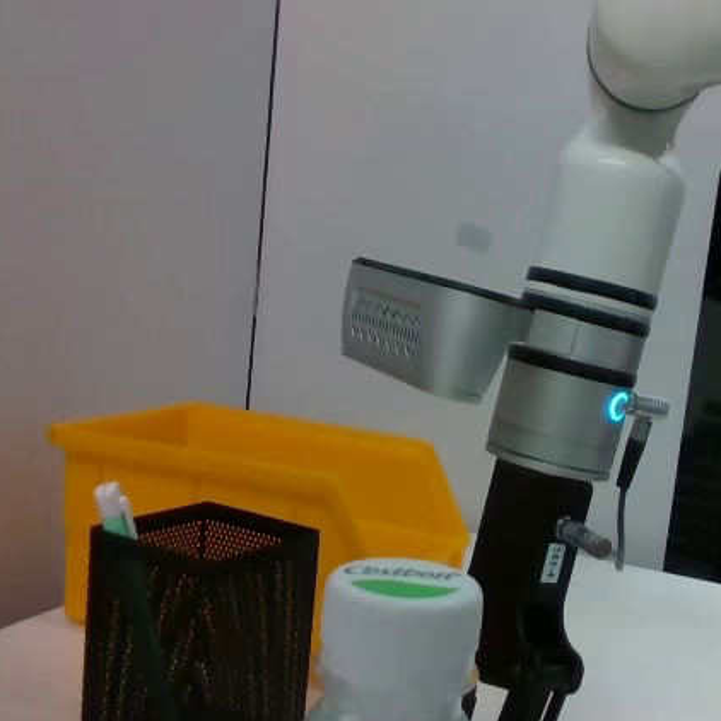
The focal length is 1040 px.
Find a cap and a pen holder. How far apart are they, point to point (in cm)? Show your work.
Cap: pixel (400, 615), depth ≈ 19.2 cm
Pen holder: pixel (199, 607), depth ≈ 42.7 cm
Offset in the image plane ≈ 11.4 cm
Depth offset = 42.7 - 19.2 = 23.5 cm
Total distance = sqrt(offset in the image plane^2 + depth offset^2) = sqrt(11.4^2 + 23.5^2) = 26.1 cm
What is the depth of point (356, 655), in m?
0.19
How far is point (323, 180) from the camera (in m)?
0.95
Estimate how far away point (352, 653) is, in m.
0.19
